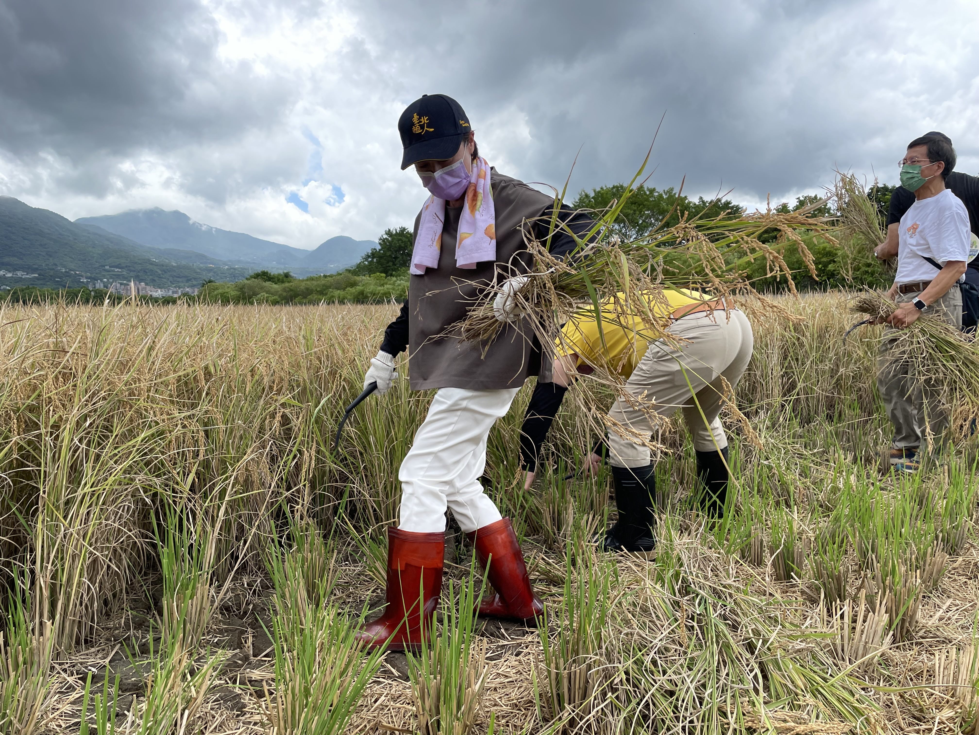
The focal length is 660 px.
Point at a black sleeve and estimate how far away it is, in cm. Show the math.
Location: (538, 422)
Opposite edges: (524, 468), (551, 383)
Span in the image = √((551 − 524)² + (468 − 383)²) = 89 px
True span ≈ 34.1 cm
Distance = focal length × true span / span in the image = 660 × 34.1 / 89 = 252.9 cm
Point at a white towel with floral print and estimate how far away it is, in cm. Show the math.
Location: (469, 226)
Opposite edges: (419, 274), (488, 164)
Span in the image = √((488 − 419)² + (274 − 164)²) = 130 px
True span ≈ 36.7 cm
Distance = focal length × true span / span in the image = 660 × 36.7 / 130 = 186.3 cm
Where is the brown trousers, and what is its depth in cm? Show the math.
Location: (910, 386)
Opposite edges: (905, 447), (918, 292)
Span in the image = √((918 − 905)² + (447 − 292)²) = 156 px
True span ≈ 78.1 cm
Distance = focal length × true span / span in the image = 660 × 78.1 / 156 = 330.4 cm
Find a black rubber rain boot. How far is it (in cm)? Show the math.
Location: (633, 511)
Opposite edges: (629, 553), (636, 468)
Span in the image = √((636 − 629)² + (553 − 468)²) = 85 px
True span ≈ 30.6 cm
Distance = focal length × true span / span in the image = 660 × 30.6 / 85 = 237.6 cm
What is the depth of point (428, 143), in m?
1.829
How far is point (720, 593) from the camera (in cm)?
170.4
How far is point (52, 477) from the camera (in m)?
1.770
